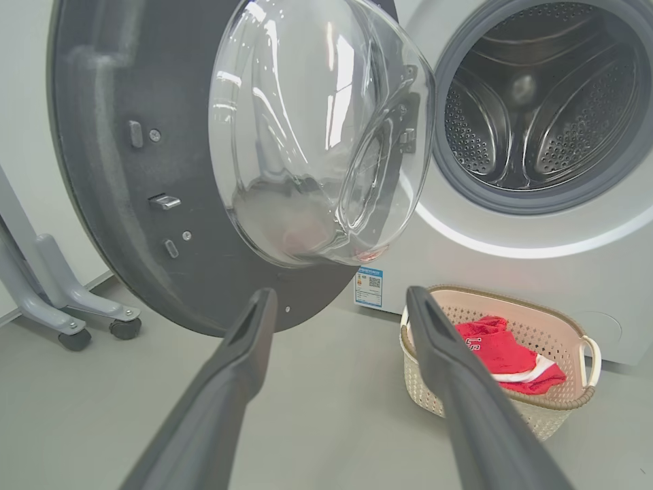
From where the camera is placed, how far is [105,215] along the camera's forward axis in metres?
0.219

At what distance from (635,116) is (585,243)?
0.202m

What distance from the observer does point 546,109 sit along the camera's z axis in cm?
74.7

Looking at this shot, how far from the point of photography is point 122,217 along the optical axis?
223 mm

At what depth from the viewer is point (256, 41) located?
0.237 m

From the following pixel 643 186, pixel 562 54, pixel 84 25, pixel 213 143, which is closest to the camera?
pixel 84 25

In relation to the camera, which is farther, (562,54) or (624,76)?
(562,54)

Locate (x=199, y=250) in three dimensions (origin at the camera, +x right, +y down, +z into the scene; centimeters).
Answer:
(-10.5, 0.5, 28.0)

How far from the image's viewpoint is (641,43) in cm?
41.7

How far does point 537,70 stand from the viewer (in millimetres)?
716

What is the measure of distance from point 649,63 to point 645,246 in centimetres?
27.1

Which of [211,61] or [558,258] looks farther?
[558,258]

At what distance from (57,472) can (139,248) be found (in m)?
0.438

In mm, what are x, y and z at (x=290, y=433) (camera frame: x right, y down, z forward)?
(-56, 296, 507)

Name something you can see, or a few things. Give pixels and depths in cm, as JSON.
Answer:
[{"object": "door", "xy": [105, 170], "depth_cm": 20.4}]

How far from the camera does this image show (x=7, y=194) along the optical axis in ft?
2.186

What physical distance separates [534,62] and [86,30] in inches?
32.84

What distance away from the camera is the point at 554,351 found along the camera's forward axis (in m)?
0.553
